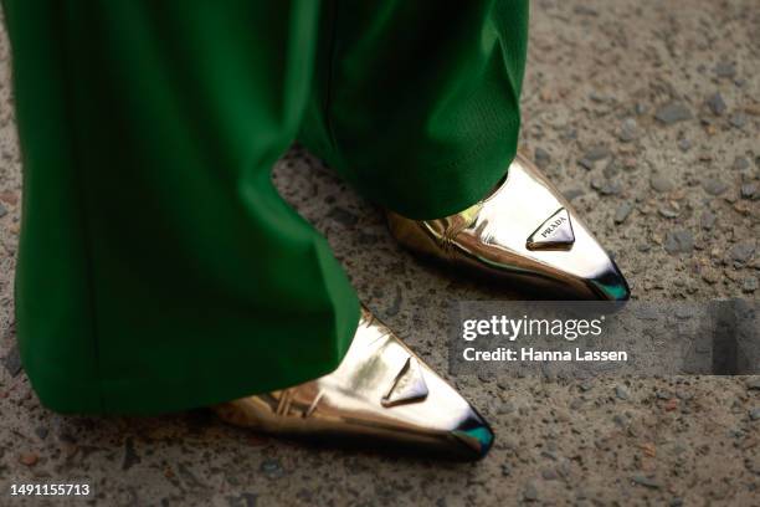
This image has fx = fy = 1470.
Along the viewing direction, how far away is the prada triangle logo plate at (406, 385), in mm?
946 mm.
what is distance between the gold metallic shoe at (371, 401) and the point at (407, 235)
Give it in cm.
16.3 cm.
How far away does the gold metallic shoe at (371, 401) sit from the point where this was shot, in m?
0.939 m.
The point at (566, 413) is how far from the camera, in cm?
99.7 cm.
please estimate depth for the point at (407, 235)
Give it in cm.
105.9 cm.
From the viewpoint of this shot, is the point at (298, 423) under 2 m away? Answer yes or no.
Yes.
